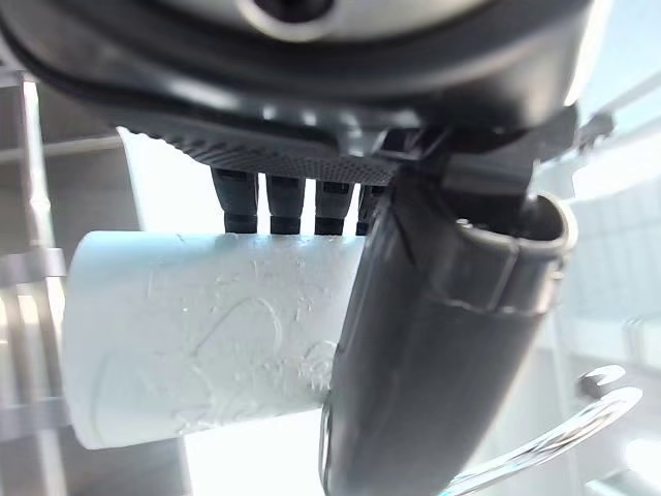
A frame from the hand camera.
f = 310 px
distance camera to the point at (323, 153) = 2.6 in
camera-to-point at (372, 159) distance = 2.5 in
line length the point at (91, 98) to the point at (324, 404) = 3.3 in
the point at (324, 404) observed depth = 3.5 in
